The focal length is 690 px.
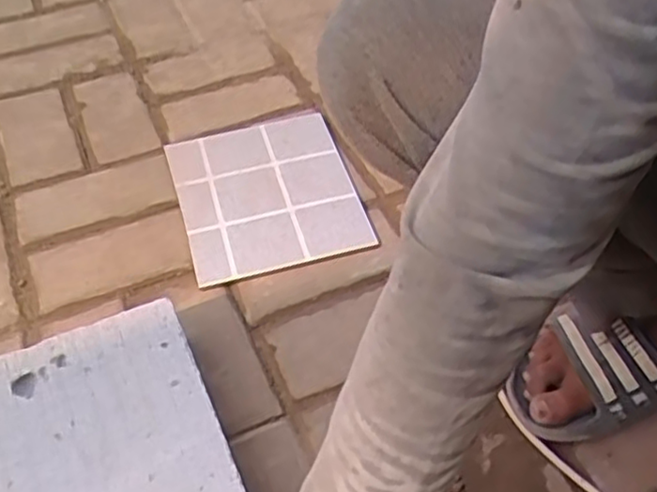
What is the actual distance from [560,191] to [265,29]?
35.08 inches

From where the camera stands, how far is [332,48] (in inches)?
16.24

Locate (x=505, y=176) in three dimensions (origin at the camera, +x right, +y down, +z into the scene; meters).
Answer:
(0.077, -0.030, 0.301)

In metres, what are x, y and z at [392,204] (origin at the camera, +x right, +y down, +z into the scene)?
(0.079, -0.051, 0.847)

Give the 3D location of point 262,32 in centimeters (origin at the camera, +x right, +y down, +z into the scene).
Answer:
(-10.6, -34.2, 110.4)

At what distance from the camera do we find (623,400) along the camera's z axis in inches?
24.65

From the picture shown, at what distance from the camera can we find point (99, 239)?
0.823 m

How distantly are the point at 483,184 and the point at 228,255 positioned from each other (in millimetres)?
524

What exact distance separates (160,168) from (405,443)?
0.634 m

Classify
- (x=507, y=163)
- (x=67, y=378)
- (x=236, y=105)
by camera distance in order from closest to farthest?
1. (x=507, y=163)
2. (x=67, y=378)
3. (x=236, y=105)

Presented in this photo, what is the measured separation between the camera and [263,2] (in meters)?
1.119

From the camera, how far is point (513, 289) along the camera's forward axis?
327 millimetres

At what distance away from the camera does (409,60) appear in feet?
1.285

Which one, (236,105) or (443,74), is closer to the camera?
(443,74)

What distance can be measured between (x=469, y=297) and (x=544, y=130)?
0.086m

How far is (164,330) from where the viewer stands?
64.5 centimetres

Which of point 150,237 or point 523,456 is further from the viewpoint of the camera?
point 150,237

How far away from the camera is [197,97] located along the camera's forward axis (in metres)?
1.010

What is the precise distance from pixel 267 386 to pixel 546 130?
47.4 cm

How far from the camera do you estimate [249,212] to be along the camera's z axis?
2.754 feet

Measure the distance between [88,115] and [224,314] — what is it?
0.387 m

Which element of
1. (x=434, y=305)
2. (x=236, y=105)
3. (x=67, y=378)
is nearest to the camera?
(x=434, y=305)

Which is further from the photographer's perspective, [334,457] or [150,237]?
[150,237]
